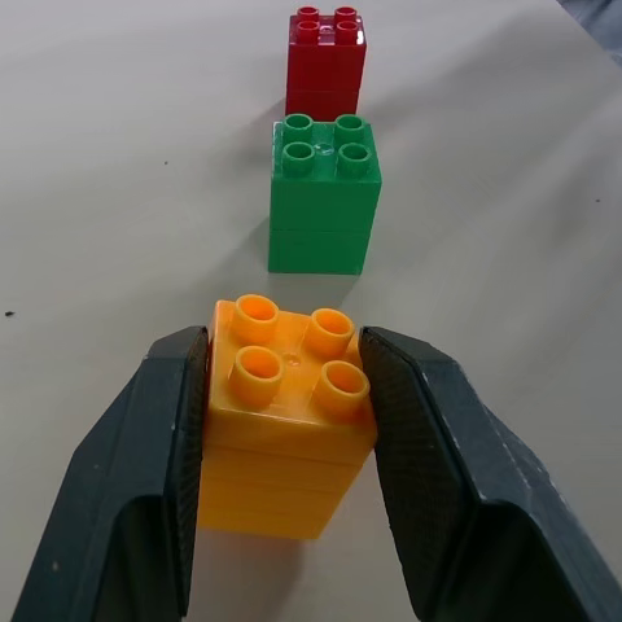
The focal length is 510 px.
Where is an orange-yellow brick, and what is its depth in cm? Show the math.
Location: (284, 423)
Edges: (206, 412), (374, 426)
Size in the image = √((374 - 206)² + (426 - 412)²) = 169 px
Real size ≈ 3.0 cm
Depth = focal length × real size / size in the image = 510 × 3.0 / 169 = 9.1 cm
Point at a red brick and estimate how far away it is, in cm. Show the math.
Location: (325, 58)
Edges: (287, 61), (364, 65)
Size in the image = √((364 - 287)² + (65 - 61)²) = 77 px
Real size ≈ 3.1 cm
Depth = focal length × real size / size in the image = 510 × 3.1 / 77 = 20.5 cm
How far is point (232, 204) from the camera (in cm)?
19.4
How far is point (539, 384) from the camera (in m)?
0.14
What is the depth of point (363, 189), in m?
0.15
